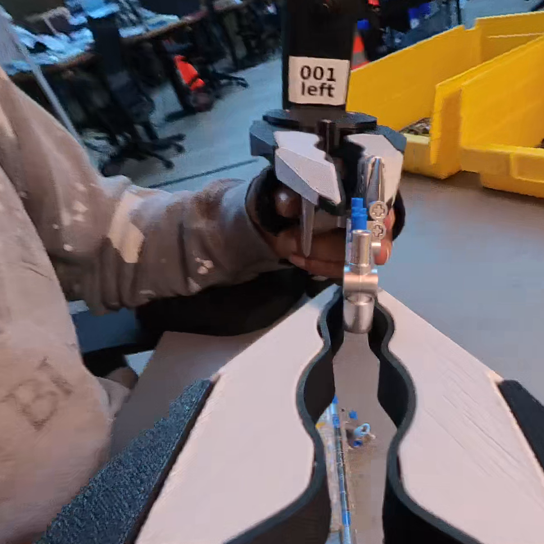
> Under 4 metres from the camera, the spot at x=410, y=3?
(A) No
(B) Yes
B
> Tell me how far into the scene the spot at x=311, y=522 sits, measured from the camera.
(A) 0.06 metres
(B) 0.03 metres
A
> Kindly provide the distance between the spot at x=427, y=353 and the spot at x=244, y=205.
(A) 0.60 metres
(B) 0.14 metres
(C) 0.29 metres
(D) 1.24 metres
C
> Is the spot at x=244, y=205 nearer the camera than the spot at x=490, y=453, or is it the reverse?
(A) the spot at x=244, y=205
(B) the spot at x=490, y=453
B
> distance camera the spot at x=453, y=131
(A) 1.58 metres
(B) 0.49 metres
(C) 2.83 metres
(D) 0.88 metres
B
